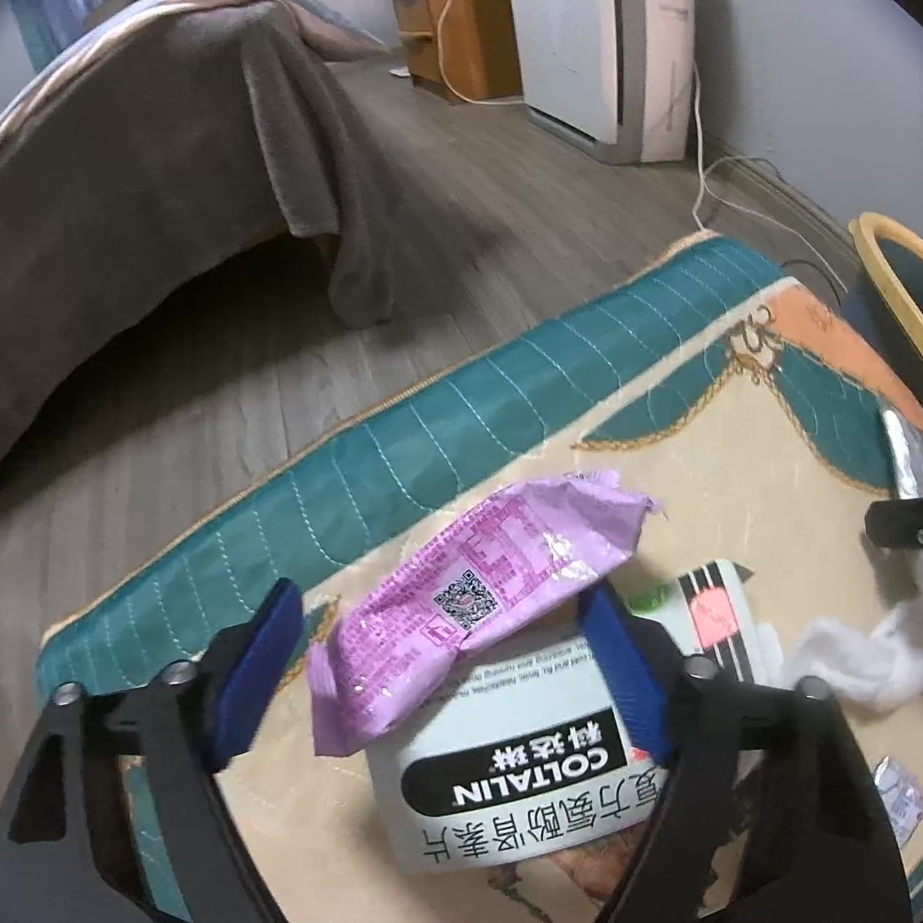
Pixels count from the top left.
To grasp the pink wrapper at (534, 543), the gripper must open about 0.032 metres.
